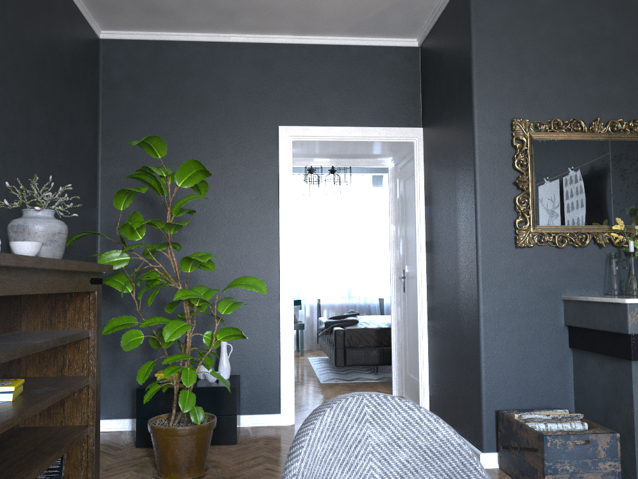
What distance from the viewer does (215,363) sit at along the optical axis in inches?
168

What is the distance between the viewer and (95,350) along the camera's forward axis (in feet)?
9.21

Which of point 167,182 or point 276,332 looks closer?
point 167,182

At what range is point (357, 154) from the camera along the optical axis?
522cm

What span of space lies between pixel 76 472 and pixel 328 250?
20.9 feet

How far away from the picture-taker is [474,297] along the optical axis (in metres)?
3.40

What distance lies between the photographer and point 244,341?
430cm

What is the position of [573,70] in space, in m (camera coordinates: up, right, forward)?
(1.03, 1.55, 3.48)

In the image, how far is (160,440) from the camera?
3.04 meters

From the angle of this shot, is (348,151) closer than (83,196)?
No

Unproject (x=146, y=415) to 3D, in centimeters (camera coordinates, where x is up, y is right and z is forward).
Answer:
(-114, -112, 369)

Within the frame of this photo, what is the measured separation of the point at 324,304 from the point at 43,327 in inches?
247

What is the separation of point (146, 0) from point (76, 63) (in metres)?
0.64

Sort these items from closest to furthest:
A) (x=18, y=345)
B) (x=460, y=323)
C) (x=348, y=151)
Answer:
(x=18, y=345), (x=460, y=323), (x=348, y=151)

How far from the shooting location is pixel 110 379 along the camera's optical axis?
419 centimetres

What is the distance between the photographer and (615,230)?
3.39 metres

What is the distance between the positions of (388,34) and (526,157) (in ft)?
5.64

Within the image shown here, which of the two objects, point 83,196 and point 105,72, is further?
point 105,72

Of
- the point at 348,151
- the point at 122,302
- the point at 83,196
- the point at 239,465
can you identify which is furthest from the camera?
the point at 348,151

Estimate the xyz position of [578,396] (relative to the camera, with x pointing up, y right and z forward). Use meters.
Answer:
(-0.91, 1.50, 3.28)

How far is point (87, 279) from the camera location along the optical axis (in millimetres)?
2686

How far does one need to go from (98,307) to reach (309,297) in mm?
6124

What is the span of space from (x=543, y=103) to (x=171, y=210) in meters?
2.33
